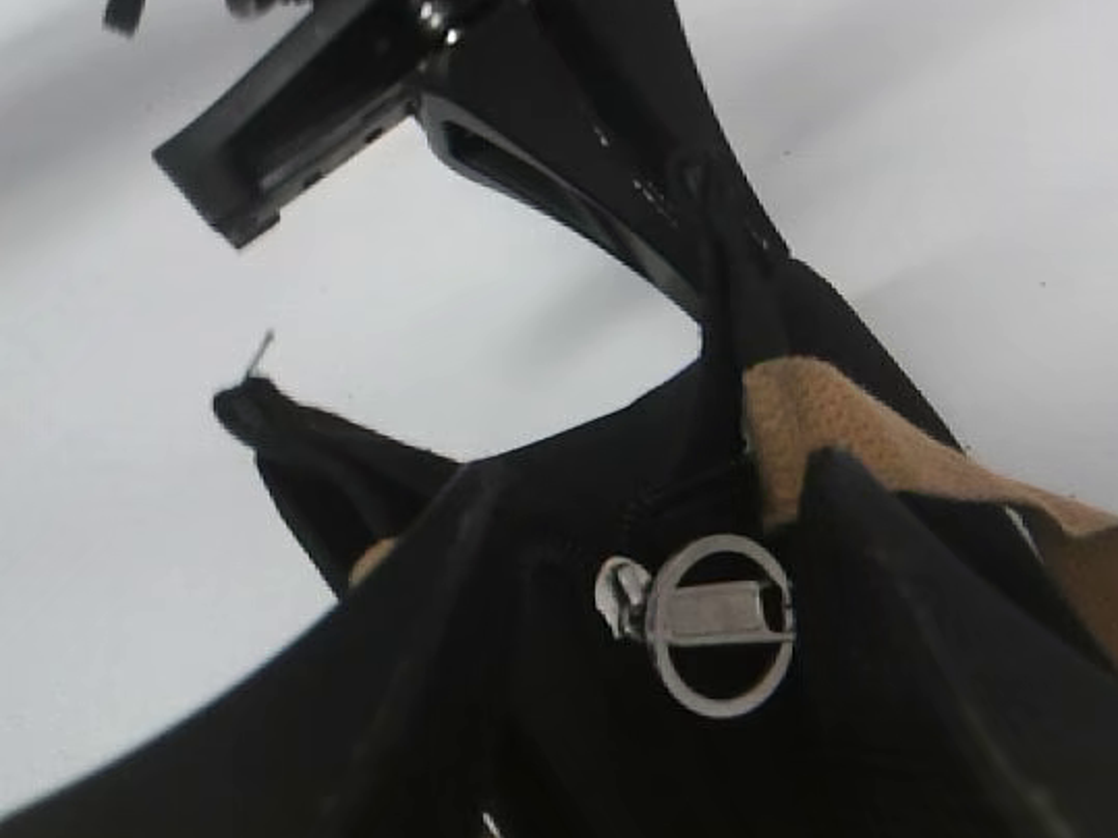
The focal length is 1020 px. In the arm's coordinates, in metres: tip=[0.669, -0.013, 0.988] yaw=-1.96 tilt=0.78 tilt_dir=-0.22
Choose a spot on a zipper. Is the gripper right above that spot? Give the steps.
Zipper: pixel (706, 617)
Where the gripper would land: (685, 563)
Error right in the picture ~ 0.003 m
Error up in the picture ~ -0.006 m
Picture right, in the arm's axes = (cos(yaw), sin(yaw)) = (cos(-1.96), sin(-1.96)) = (-0.379, -0.925)
Picture up, in the arm's axes = (-sin(yaw), cos(yaw)) = (0.925, -0.379)
Move = error right * picture right + error up * picture up = 0.003 * (-0.379, -0.925) + (-0.006) * (0.925, -0.379) = (-0.007, -0.001) m
Target = tip + move = (0.669, -0.013) + (-0.007, -0.001) = (0.662, -0.014) m
Length of the move = sqrt((-0.007)**2 + (-0.001)**2) = 0.007 m
Lined up (within 0.02 m)? 0.007 < 0.02, so yes
